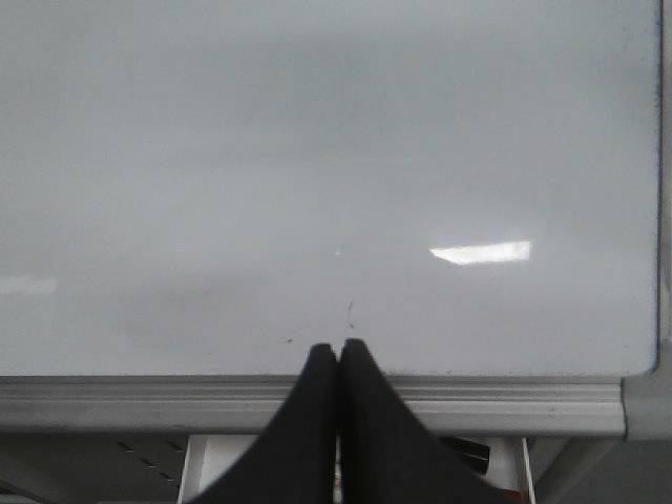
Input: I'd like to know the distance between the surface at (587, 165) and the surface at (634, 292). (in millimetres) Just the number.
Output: 43
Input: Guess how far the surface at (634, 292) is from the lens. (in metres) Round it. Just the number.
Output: 0.16
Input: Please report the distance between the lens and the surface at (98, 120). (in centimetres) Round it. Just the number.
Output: 18
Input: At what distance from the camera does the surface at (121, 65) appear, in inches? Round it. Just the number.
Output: 7
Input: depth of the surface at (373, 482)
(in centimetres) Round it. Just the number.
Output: 6
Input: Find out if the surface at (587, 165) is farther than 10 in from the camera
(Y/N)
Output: N.
